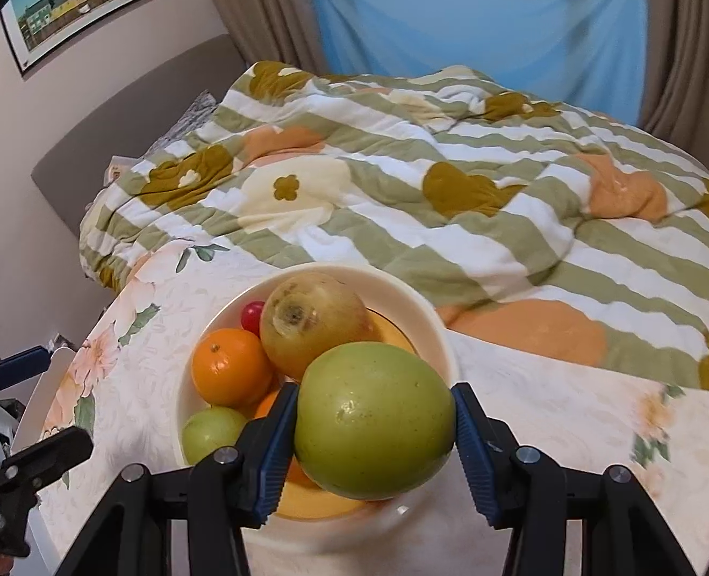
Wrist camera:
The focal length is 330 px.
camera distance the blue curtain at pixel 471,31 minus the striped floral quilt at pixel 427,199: 34 cm
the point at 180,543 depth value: 17 cm
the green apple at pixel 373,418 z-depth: 9 cm
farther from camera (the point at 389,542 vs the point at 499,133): the point at 499,133
